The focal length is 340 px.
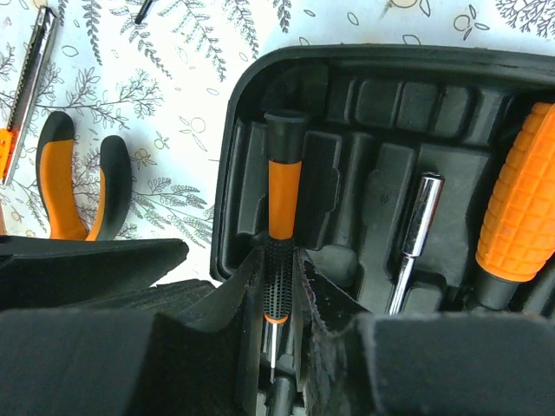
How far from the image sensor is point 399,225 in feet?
0.450

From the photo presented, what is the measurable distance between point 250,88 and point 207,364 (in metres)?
0.106

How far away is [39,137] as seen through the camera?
0.620 ft

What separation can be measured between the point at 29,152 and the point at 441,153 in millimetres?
241

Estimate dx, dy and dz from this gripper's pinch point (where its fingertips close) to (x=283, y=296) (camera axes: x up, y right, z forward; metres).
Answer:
(-0.019, 0.002, 0.002)

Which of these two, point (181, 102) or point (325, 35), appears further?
point (181, 102)

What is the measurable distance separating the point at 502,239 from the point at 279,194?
8.2cm

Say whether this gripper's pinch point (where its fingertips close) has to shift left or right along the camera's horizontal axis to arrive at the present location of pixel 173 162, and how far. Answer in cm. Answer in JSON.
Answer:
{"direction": "left", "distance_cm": 5.9}

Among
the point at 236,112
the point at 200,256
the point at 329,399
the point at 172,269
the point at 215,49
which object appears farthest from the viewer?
the point at 200,256

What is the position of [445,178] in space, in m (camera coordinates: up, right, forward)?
(0.013, 0.063, 0.129)

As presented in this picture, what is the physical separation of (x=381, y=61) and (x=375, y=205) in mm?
53

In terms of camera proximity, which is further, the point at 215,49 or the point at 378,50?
the point at 215,49

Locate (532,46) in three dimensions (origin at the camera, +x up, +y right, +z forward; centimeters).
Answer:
(6.1, 9.2, 12.3)

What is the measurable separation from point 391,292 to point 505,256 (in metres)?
0.047

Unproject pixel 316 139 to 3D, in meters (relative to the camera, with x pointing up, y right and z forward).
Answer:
(0.029, 0.014, 0.134)

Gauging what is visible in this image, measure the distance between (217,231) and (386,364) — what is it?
0.433 feet

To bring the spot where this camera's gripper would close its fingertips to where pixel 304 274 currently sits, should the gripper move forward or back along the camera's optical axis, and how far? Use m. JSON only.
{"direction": "back", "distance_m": 0.043}

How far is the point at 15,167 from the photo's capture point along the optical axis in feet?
0.736

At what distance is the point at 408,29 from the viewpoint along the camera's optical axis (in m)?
0.132

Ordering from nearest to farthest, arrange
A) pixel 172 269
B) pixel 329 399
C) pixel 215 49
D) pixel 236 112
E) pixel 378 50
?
pixel 329 399 < pixel 378 50 < pixel 236 112 < pixel 215 49 < pixel 172 269

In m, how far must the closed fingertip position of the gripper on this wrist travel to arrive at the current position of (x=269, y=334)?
0.049

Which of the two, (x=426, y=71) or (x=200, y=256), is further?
(x=200, y=256)

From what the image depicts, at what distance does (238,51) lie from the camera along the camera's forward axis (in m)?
0.155

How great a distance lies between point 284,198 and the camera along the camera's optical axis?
128 millimetres

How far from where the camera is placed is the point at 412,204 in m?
0.134

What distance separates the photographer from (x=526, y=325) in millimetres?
33

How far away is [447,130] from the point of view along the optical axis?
0.132m
